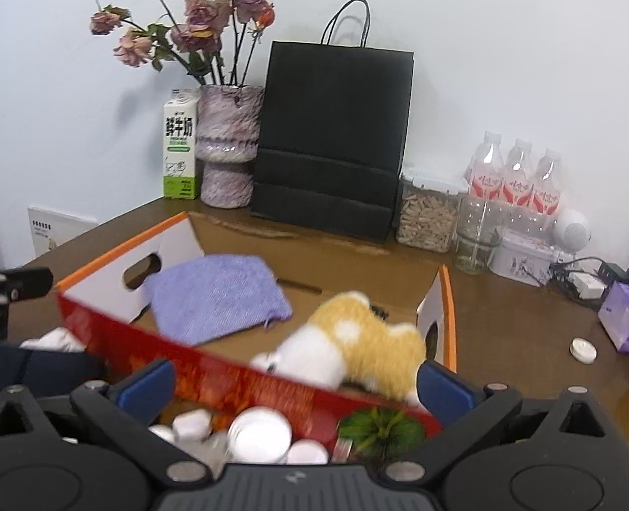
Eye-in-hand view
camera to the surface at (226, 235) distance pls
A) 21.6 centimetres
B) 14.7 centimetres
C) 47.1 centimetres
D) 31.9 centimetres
C
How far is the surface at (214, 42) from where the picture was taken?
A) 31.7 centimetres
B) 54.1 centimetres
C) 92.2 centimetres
B
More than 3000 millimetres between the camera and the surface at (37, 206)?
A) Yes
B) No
B
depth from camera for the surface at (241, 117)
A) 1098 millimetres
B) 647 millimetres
B
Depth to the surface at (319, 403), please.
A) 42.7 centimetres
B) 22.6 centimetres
B
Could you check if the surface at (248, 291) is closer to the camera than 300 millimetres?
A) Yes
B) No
B
